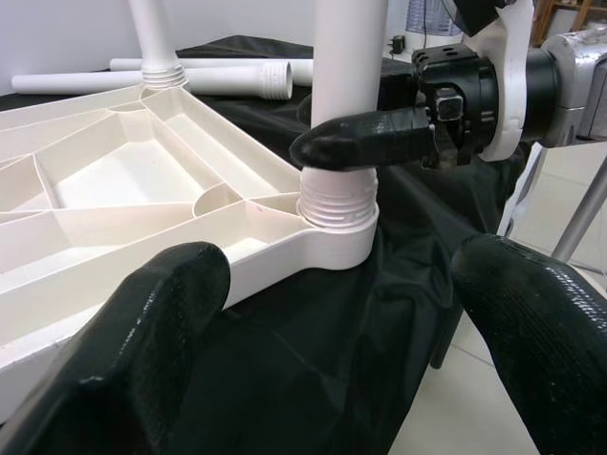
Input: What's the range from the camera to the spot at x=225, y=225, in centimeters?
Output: 25.0
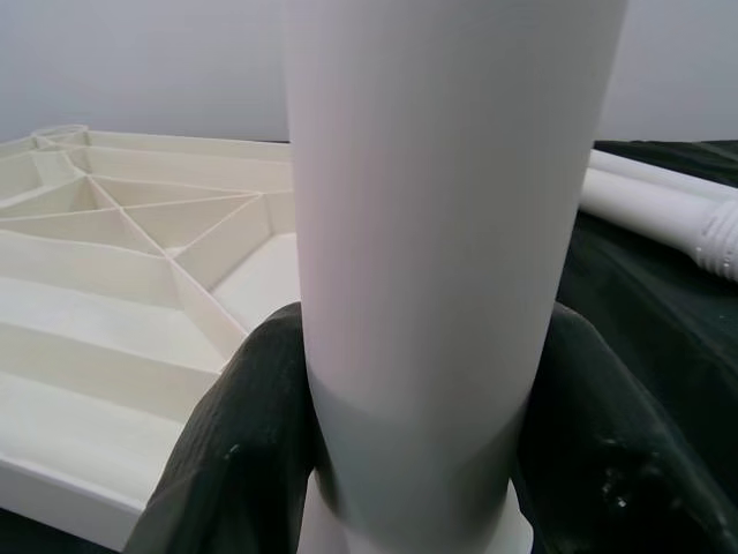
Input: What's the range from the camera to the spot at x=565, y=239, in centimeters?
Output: 5.6
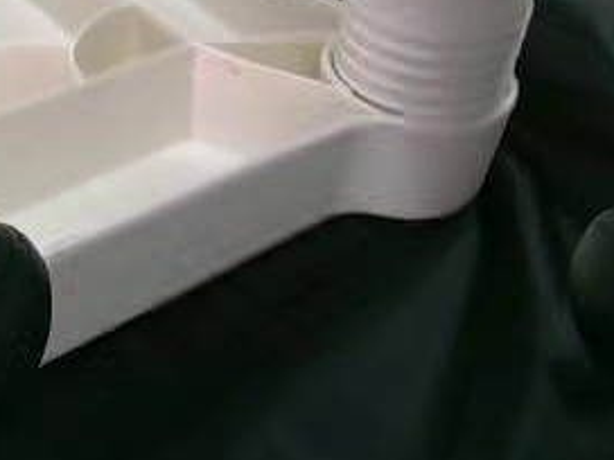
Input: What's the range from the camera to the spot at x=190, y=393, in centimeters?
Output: 19.1
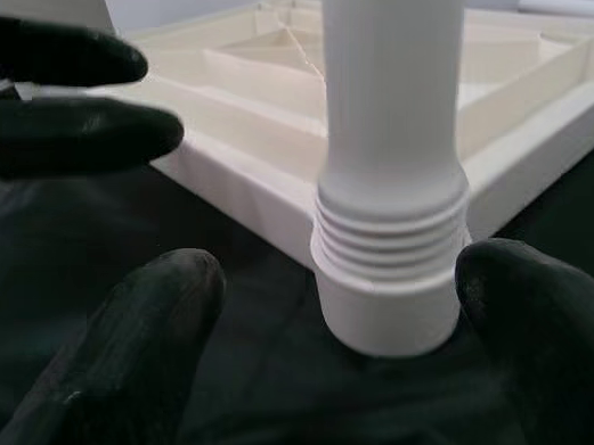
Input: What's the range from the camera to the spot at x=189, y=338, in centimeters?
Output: 7.8
